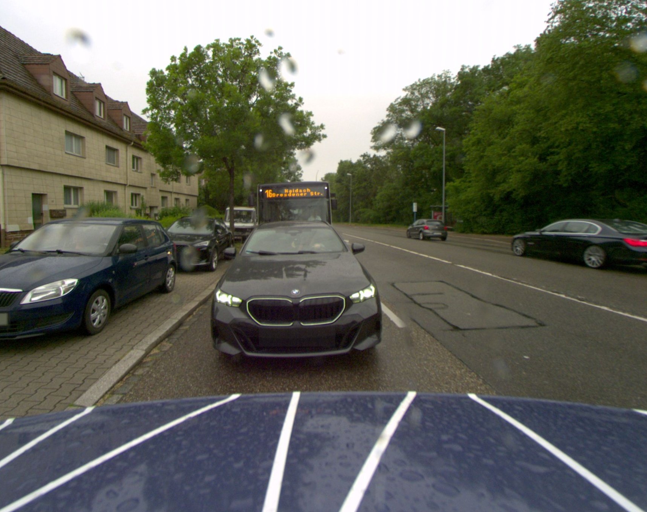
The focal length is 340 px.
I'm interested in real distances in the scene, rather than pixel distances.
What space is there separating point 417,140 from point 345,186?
2931 centimetres

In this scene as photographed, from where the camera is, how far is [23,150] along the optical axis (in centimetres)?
1239

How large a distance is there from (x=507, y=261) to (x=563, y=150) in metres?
13.3

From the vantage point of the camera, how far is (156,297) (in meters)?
6.66

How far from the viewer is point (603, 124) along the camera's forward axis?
14599 mm

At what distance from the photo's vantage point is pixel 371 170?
65.5 metres

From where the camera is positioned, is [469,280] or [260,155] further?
[260,155]

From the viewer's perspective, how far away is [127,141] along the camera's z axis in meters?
20.3

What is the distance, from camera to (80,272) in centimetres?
417

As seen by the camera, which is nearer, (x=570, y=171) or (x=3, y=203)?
(x=3, y=203)

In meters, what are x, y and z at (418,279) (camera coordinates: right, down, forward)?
(2.34, 0.56, 8.96)

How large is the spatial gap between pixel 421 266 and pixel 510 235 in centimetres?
2101

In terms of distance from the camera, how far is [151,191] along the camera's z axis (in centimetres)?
2526

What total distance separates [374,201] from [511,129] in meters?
38.9

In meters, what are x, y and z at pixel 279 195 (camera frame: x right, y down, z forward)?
(-1.52, -2.04, 11.23)

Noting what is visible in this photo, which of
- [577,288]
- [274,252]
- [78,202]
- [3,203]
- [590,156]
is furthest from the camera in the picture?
[78,202]

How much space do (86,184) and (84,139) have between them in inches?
92.2

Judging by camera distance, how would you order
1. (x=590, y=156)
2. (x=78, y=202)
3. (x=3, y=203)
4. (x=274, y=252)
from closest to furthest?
(x=274, y=252)
(x=3, y=203)
(x=590, y=156)
(x=78, y=202)

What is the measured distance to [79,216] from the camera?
1518 centimetres

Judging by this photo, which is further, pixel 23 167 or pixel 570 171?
pixel 570 171

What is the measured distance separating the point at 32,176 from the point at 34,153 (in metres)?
0.96

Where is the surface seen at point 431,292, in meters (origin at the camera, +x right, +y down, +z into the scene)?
(2.23, 0.73, 7.59)

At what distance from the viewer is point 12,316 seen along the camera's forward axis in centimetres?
333
